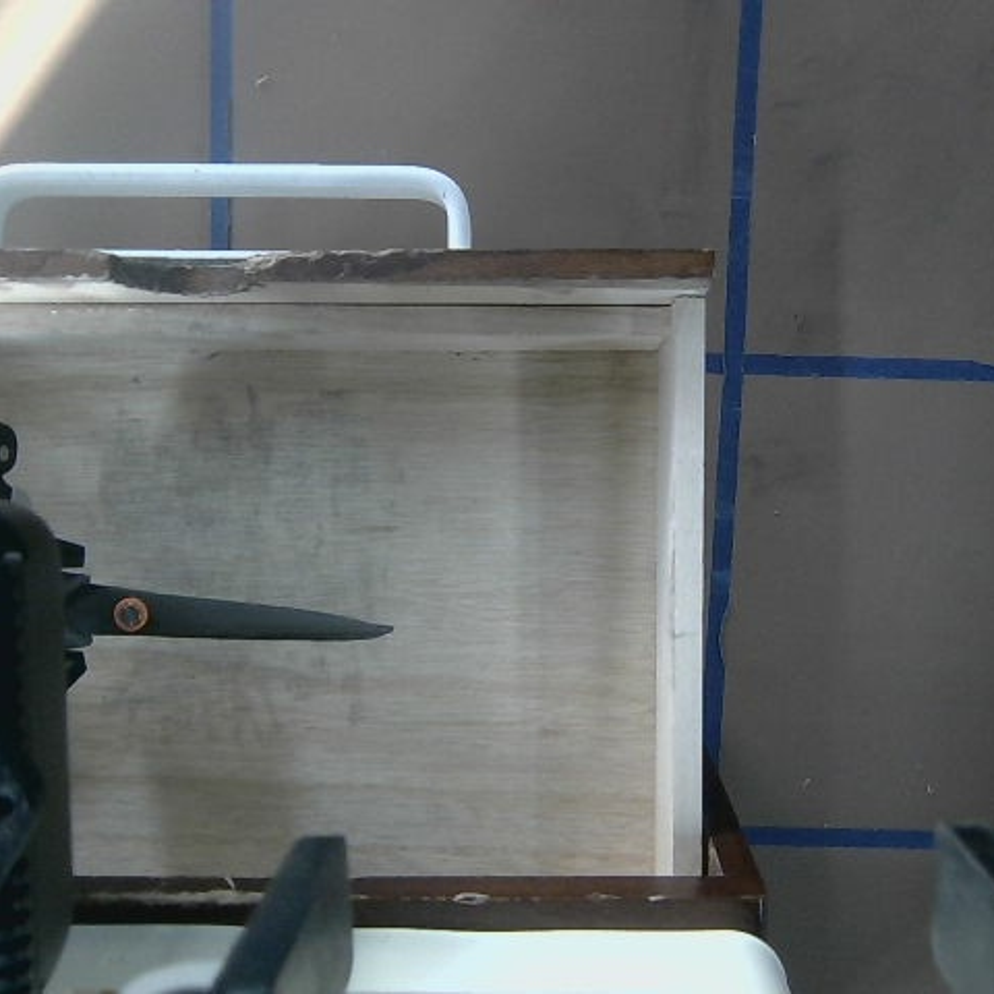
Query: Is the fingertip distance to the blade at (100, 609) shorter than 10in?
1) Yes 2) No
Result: 1
